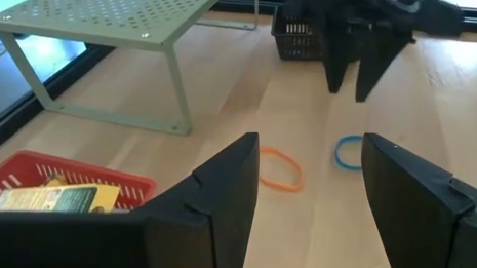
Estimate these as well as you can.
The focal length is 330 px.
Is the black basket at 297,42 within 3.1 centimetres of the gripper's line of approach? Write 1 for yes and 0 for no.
0
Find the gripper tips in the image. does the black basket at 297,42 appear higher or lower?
higher
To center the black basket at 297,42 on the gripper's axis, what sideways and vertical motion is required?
1.8 centimetres to the right, then 5.0 centimetres down
